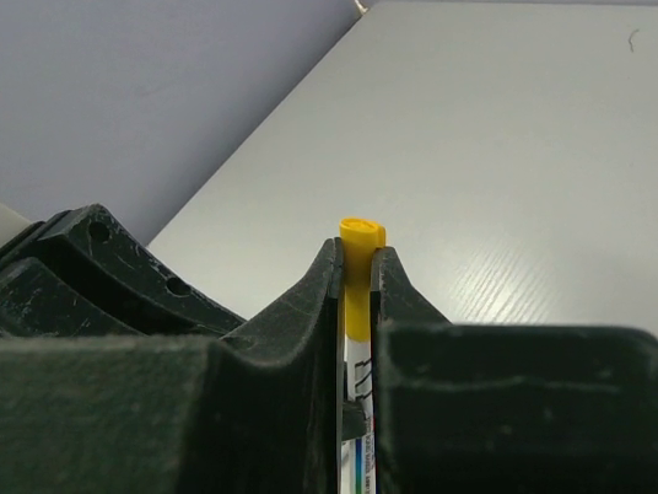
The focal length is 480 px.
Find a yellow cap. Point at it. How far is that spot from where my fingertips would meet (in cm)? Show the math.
Where the fingertips would meet: at (374, 250), depth ≈ 14.9 cm
Yellow cap: at (363, 236), depth ≈ 14.4 cm
Ahead = object depth - fingertip depth = 14.4 - 14.9 = -0.5 cm
Right of the fingertips ≈ -0.3 cm
Down from the fingertips ≈ -0.5 cm
Total distance = √(ahead² + right² + down²) = √((-0.5)² + (-0.3)² + (-0.5)²) = 0.8 cm
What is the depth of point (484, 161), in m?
0.508
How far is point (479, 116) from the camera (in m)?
0.553
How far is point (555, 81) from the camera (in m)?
0.531
